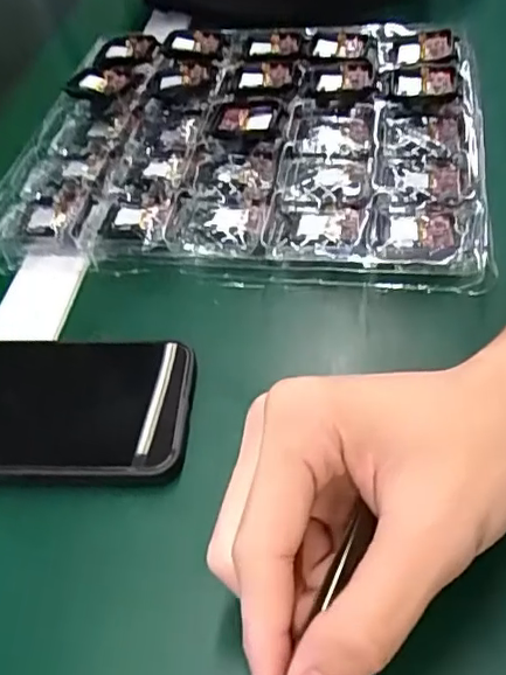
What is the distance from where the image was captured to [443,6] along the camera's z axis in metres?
0.65

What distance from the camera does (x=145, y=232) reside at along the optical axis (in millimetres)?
379

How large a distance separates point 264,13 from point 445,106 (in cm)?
24.5

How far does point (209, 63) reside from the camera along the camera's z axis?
490mm

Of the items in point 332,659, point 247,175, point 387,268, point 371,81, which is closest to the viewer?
point 332,659

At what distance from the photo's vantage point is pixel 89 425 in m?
0.30

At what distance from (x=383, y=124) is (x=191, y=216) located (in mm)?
149

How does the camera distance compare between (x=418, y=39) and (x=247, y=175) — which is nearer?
(x=247, y=175)

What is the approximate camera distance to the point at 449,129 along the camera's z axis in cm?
43.0

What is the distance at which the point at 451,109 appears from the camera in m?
0.43

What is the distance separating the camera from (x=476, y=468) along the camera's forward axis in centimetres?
20.2

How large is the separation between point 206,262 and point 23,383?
0.366 feet

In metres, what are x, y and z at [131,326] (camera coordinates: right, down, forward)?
(-0.067, -0.006, 0.370)

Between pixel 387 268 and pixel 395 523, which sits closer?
pixel 395 523

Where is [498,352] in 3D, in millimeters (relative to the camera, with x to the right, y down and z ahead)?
(91, 6, 248)

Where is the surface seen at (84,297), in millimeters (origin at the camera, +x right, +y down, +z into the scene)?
(-92, -22, 368)

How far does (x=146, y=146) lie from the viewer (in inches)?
17.59

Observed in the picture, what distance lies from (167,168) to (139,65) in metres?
0.15

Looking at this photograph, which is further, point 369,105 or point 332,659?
point 369,105

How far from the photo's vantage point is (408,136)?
42.5 centimetres

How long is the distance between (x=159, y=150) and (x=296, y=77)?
10.9cm

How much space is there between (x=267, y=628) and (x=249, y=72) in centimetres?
38.7

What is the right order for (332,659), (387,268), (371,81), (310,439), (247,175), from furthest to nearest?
(371,81) > (247,175) > (387,268) > (310,439) > (332,659)
